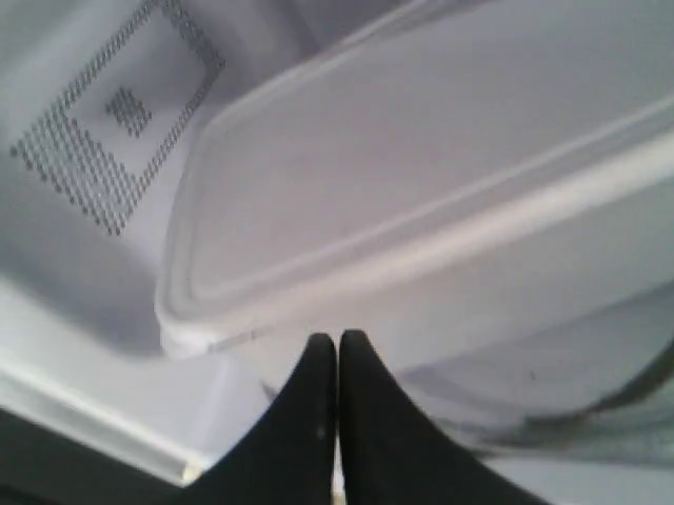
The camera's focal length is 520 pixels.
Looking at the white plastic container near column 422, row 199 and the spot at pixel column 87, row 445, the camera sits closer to the white plastic container near column 422, row 199.
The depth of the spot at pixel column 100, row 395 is 7.4 inches.
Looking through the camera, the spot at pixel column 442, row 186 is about 5.3 inches away.
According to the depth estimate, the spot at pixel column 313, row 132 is 7.3 inches from the camera.
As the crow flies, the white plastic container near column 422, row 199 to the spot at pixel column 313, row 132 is 2.6 inches.
